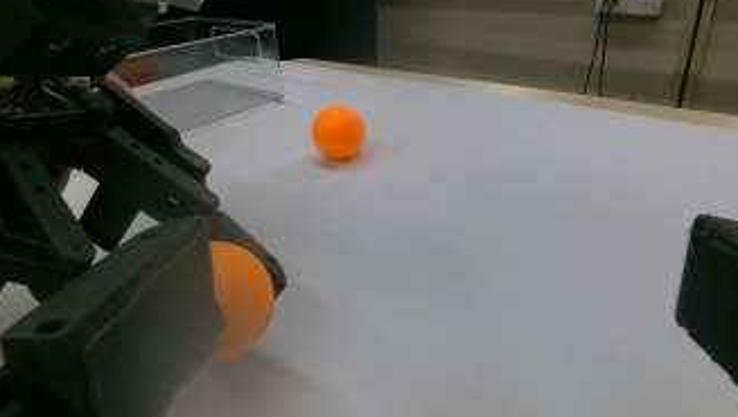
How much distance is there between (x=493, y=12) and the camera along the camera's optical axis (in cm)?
159.1

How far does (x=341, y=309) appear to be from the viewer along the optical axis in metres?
0.225

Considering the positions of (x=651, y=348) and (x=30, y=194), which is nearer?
(x=30, y=194)

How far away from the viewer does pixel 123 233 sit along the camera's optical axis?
207 mm

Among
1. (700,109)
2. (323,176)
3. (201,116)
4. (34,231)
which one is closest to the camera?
(34,231)

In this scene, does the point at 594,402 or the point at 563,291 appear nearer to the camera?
the point at 594,402

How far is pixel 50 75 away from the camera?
17.1cm

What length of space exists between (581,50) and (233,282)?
1.560m

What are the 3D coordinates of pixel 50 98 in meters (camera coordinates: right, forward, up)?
(-0.107, 0.172, 0.038)

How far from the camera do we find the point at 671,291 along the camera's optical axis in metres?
0.214

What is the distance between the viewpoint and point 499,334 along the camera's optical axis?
20.2 centimetres

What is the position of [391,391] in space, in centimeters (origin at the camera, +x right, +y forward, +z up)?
(0.9, 18.3, -6.8)

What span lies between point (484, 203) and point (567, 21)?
54.71 inches

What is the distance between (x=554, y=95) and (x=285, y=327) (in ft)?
1.374

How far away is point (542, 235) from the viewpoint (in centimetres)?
26.3

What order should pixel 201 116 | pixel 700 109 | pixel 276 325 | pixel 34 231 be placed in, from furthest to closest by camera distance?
pixel 700 109 → pixel 201 116 → pixel 276 325 → pixel 34 231

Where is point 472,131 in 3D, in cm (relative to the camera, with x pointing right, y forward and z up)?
(8.7, 40.3, 6.4)

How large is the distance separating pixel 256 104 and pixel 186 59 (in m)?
0.087

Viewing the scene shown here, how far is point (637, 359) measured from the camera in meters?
0.183

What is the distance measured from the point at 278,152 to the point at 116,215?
20.3 cm

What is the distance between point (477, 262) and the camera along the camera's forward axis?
247 mm

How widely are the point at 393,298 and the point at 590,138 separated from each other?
23.5 centimetres

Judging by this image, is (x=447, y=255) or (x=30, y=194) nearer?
(x=30, y=194)
